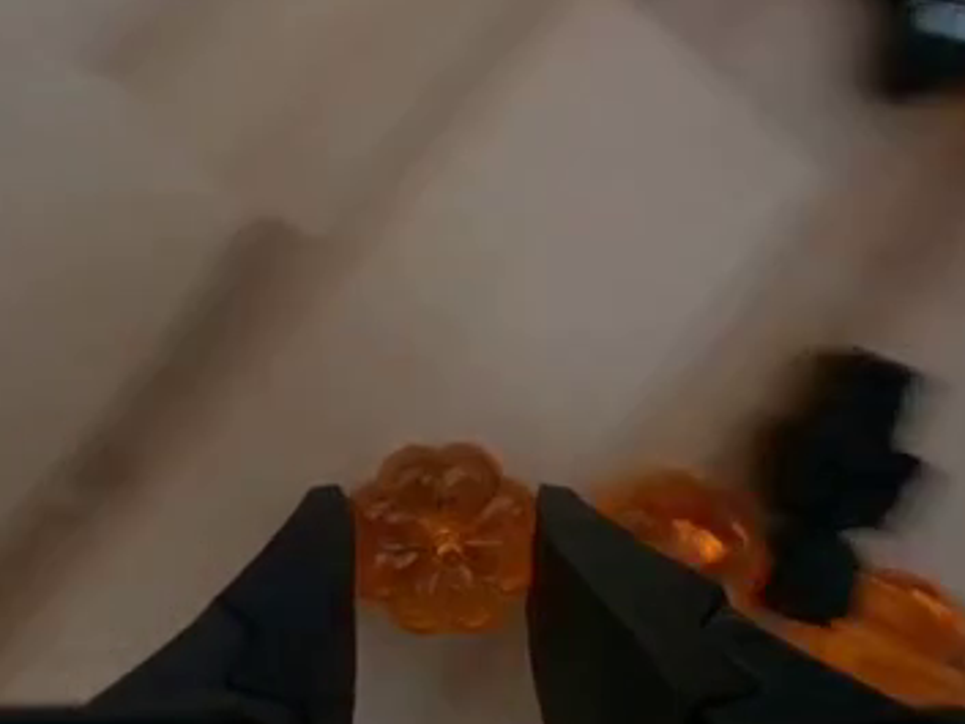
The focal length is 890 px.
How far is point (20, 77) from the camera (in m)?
0.11
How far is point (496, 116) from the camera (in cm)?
11.3
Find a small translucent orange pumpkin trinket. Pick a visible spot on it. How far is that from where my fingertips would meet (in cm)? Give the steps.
Where the fingertips would meet: pixel (460, 539), depth ~ 11.0 cm
Small translucent orange pumpkin trinket: pixel (441, 512), depth ~ 10.4 cm
Ahead = object depth - fingertip depth = 10.4 - 11.0 = -0.6 cm
Right of the fingertips ~ -0.3 cm
Down from the fingertips ~ -0.4 cm
Straight-line distance = sqrt(ahead**2 + right**2 + down**2) = sqrt((-0.6)**2 + (-0.3)**2 + (-0.4)**2) = 0.8 cm
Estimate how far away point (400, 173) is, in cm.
11.2
